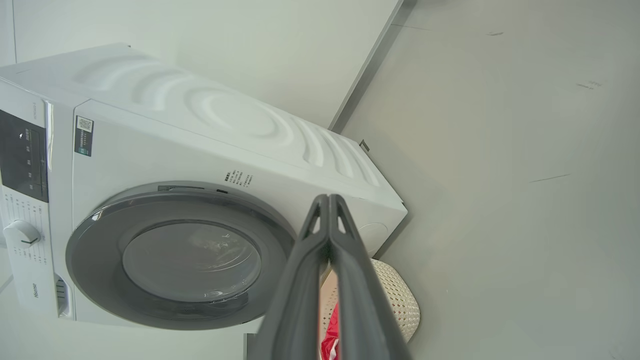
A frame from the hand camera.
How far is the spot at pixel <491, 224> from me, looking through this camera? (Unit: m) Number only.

0.52

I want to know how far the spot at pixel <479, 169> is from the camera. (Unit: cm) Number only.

58

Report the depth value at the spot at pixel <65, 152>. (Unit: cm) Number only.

40

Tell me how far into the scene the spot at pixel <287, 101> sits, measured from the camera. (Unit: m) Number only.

1.09

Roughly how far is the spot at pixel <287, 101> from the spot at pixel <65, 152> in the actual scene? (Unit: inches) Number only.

33

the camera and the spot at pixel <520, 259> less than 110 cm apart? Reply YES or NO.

YES

